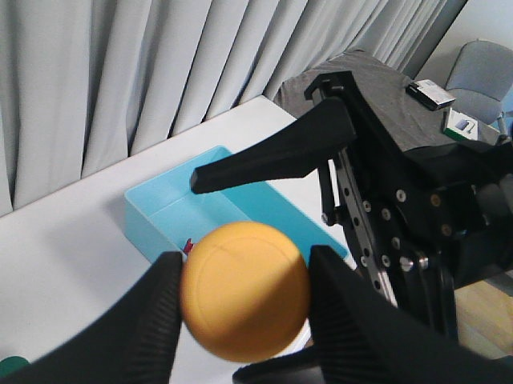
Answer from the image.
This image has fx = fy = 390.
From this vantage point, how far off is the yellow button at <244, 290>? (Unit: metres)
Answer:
Roughly 0.106m.
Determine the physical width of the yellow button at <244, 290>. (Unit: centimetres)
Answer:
Roughly 3.5cm.
